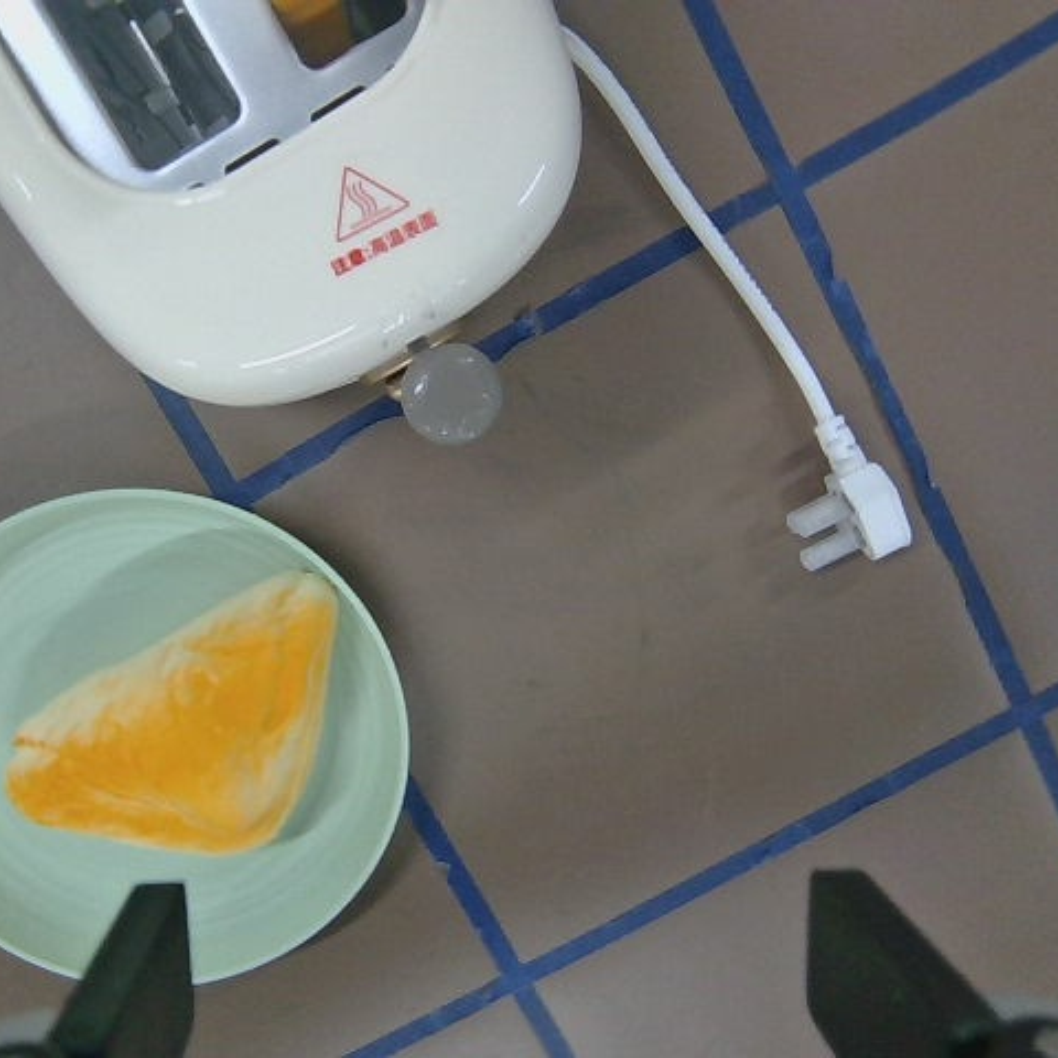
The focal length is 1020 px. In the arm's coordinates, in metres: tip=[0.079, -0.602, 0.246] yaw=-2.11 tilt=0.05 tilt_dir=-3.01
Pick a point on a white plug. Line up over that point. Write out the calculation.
White plug: at (865, 512)
Spot straight below the gripper: (427, 594)
Error right in the image ≈ 0.163 m
Error up in the image ≈ 0.032 m
Image right, in the arm's axes = (cos(yaw), sin(yaw)) = (cos(-2.11), sin(-2.11)) = (-0.513, -0.858)
Image up, in the arm's axes = (-sin(yaw), cos(yaw)) = (0.858, -0.513)
Move = error right × image right + error up × image up = 0.163 × (-0.513, -0.858) + 0.032 × (0.858, -0.513) = (-0.056, -0.156) m
Goal = tip + move = (0.079, -0.602) + (-0.056, -0.156) = (0.023, -0.758) m
Distance to move = √((-0.056)² + (-0.156)²) = 0.166 m
Lined up before moving (within 0.02 m)? 0.166 ≥ 0.02, so no
